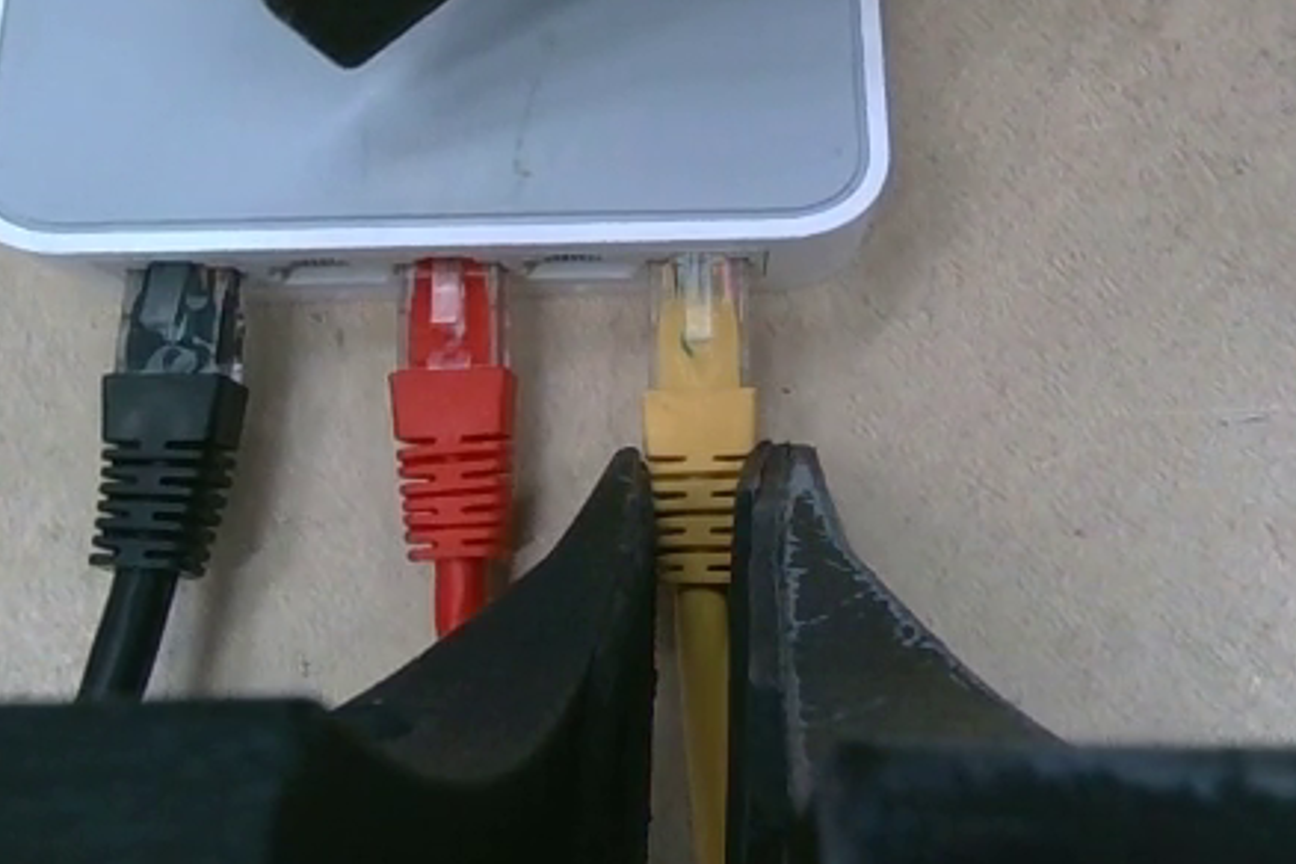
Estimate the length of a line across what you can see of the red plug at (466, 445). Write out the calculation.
Actual span: about 1.2 cm
Edge pixels: (400, 445), (510, 445)
Span in the image = 510 - 400 = 110 px
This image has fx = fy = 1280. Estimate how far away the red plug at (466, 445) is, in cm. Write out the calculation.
Distance from the camera = focal length * actual span / span in the image = 1280 * 1.2 / 110 = 14.0 cm
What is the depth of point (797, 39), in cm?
14.8
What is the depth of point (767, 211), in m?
0.142
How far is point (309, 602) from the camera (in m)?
0.148
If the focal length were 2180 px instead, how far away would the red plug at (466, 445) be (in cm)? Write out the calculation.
Distance from the camera = focal length * actual span / span in the image = 2180 * 1.2 / 110 = 23.8 cm
